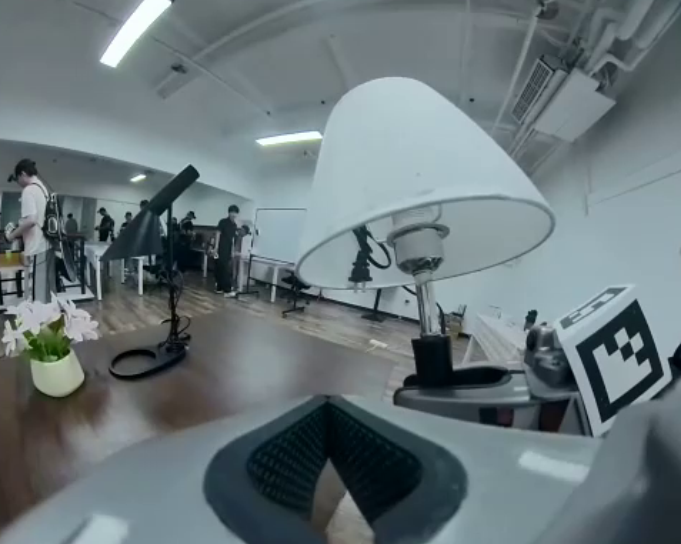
[INFO] lens-to-point at [414, 319] distance: 3.90m
[INFO] farther object (the point at [371, 180] | the point at [468, 291]): the point at [468, 291]
[INFO] 3D dist the point at [414, 319] to the point at [384, 122]: 4.14m
[INFO] the point at [384, 122] camera range: 0.12m
[INFO] distant one of the point at [431, 370], the point at [287, 179]: the point at [287, 179]
[INFO] the point at [216, 299] observed depth: 3.18m
[INFO] Distance (the point at [216, 299], the point at [468, 291]): 4.29m
[INFO] range the point at [371, 180] to the point at [287, 179]: 4.84m
